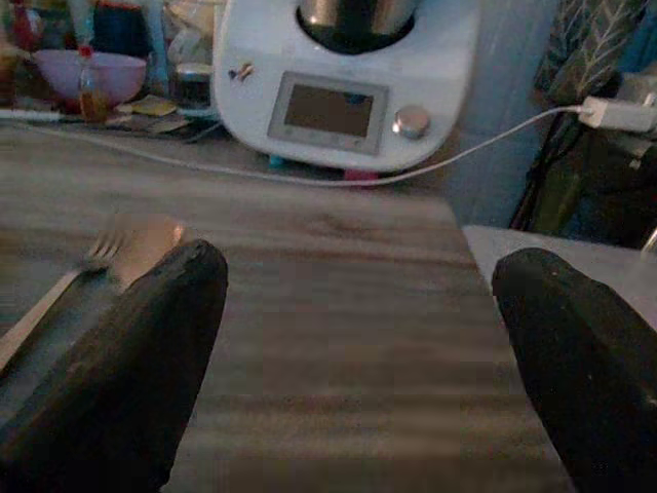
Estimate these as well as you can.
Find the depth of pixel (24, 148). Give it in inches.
15.5 inches.
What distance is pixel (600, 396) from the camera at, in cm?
6.5 centimetres.
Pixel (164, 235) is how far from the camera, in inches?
10.8 inches.
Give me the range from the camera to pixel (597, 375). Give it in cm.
6.5 centimetres.
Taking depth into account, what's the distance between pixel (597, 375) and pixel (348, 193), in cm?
33.2 centimetres.
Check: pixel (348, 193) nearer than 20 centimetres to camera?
No.
